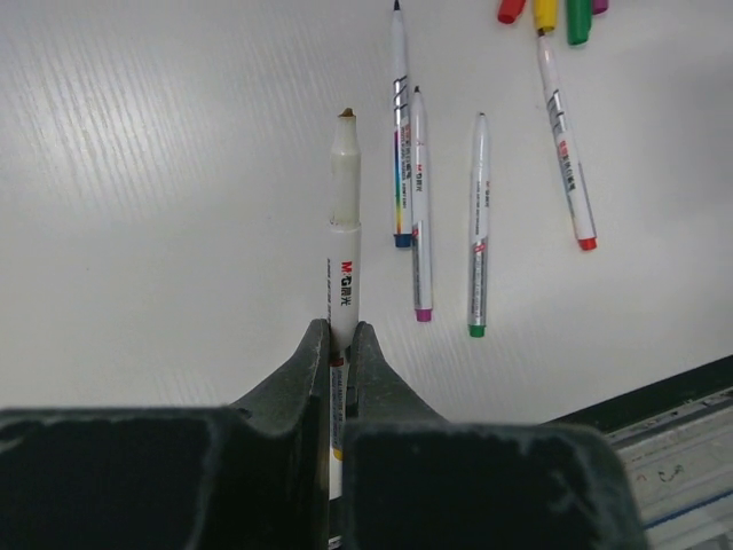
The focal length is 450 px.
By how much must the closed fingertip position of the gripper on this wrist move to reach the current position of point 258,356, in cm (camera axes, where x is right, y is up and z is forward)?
(-6.1, -2.6, 10.3)

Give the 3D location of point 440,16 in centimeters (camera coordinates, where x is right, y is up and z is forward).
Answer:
(4.2, 14.7, 25.0)

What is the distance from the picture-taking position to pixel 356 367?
0.337 feet

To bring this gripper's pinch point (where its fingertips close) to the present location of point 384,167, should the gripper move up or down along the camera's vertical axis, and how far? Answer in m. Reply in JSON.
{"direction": "up", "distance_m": 0.081}

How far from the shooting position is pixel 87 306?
0.769 ft

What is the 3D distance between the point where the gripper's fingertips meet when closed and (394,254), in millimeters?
116

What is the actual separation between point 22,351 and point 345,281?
0.679ft

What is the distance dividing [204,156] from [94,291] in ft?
0.301

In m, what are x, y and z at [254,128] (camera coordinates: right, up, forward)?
(-0.059, 0.080, 0.240)

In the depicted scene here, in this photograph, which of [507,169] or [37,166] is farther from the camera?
[507,169]

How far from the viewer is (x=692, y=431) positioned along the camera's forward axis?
0.307m

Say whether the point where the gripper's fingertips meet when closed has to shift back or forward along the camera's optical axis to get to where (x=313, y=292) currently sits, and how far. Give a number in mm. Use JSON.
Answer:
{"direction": "forward", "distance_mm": 104}

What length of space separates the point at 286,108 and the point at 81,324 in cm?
15.9

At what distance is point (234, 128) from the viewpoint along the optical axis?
238 millimetres

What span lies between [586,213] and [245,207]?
20.1cm

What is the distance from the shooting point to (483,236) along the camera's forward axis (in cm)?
26.0

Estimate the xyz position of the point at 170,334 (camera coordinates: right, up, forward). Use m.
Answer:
(-0.106, -0.030, 0.243)

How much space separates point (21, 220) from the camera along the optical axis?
0.226m

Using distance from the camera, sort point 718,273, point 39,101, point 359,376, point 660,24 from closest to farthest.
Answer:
point 359,376 → point 39,101 → point 660,24 → point 718,273

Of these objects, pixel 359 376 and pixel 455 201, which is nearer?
pixel 359 376

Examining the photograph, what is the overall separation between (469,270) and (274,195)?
0.120 meters

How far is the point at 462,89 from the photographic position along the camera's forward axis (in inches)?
10.08

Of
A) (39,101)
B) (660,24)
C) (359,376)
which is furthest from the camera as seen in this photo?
(660,24)

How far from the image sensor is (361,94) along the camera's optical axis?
0.811ft

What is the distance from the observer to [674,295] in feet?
0.964

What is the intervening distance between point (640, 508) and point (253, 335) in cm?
28.7

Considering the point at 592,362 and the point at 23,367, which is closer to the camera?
the point at 23,367
